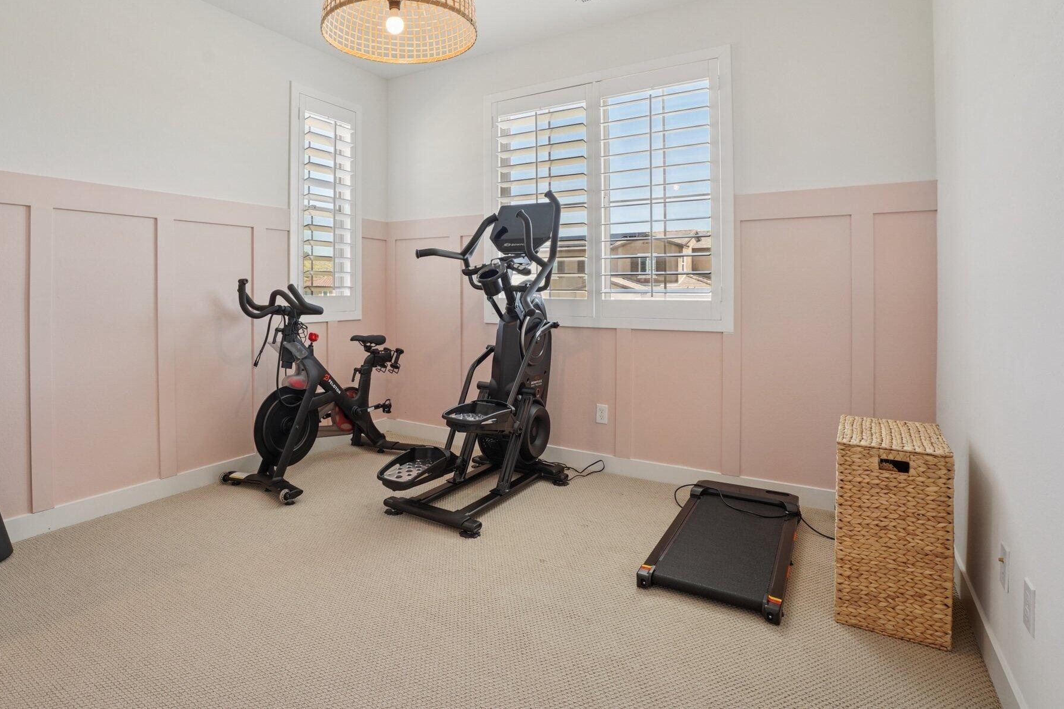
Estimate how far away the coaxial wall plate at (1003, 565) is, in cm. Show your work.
Opposite edges: (1003, 544), (1003, 590)
True size ≈ 12.8 cm
Size in pixels = 590 - 544 = 46 px
Focal length ≈ 540 px
Distance from the camera = focal length · true size / size in pixels = 540 · 12.8 / 46 = 150.3 cm
